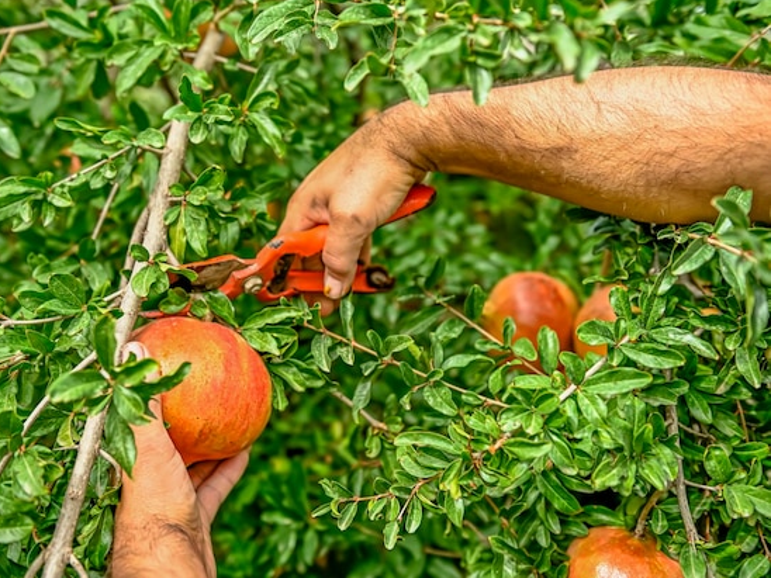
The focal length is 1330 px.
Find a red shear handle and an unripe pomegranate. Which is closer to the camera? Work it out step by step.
Red shear handle: pixel (321, 231), depth ~ 98.9 cm
Unripe pomegranate: pixel (210, 387), depth ~ 87.1 cm
Compare the depths: 87.1 < 98.9
Closer: unripe pomegranate
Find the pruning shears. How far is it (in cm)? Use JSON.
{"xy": [282, 260], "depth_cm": 98.7}
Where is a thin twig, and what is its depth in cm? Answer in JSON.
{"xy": [397, 363], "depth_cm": 95.8}
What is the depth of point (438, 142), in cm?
97.1
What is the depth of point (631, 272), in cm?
95.4
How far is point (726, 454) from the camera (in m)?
0.87
